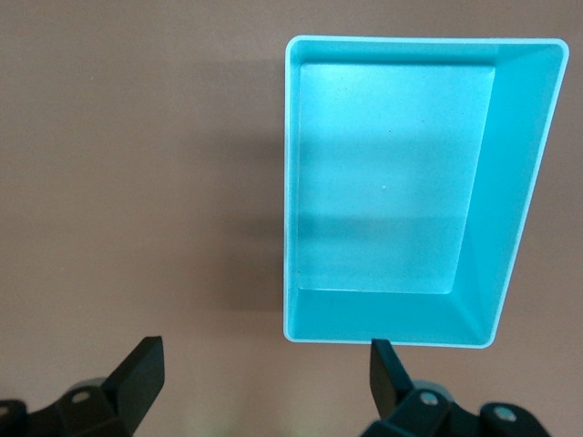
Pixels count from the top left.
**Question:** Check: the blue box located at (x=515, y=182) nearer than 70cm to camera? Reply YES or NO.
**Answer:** YES

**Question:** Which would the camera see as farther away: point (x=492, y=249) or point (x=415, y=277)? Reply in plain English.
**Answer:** Comparing point (x=415, y=277) and point (x=492, y=249), the more distant object is point (x=415, y=277).

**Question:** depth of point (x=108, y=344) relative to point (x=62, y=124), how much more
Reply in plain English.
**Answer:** Point (x=108, y=344) sits deeper in the scene than point (x=62, y=124), by 11.2cm.

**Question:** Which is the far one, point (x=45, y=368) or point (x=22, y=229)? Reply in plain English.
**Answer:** Of the two, point (x=45, y=368) and point (x=22, y=229), the farther is point (x=45, y=368).

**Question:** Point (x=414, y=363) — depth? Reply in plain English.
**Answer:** In camera coordinates, point (x=414, y=363) has a depth of 53.2cm.

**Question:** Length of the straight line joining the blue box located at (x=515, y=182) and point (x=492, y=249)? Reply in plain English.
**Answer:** The direct distance between the blue box located at (x=515, y=182) and point (x=492, y=249) works out to 8.1cm.

